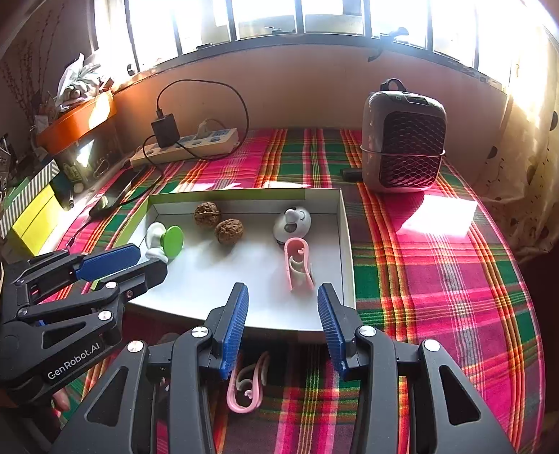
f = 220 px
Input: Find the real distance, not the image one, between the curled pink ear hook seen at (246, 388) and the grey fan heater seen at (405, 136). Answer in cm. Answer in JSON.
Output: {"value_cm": 28.2}
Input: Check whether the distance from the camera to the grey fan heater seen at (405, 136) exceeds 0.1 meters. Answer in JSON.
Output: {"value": true}
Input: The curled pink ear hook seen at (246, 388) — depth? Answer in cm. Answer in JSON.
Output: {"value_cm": 12.4}
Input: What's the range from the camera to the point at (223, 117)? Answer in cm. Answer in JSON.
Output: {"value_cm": 46.1}
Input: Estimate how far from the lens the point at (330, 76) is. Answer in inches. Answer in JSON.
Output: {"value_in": 14.4}
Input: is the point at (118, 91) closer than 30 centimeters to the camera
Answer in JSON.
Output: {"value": false}
